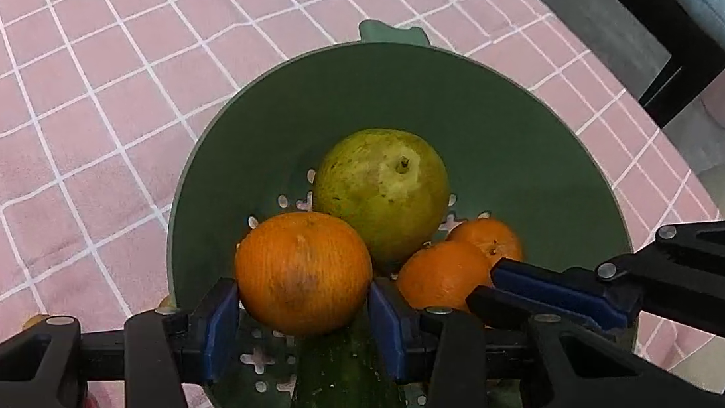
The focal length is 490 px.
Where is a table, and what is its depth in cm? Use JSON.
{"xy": [41, 61], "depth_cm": 27.4}
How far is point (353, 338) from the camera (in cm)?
14.7
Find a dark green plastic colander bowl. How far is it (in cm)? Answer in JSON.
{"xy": [538, 154], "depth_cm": 22.4}
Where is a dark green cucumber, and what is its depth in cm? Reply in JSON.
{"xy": [347, 370], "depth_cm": 13.9}
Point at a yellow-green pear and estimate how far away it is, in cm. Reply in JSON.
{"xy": [381, 187], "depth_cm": 19.5}
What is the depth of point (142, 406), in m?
0.065
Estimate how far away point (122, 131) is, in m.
0.261
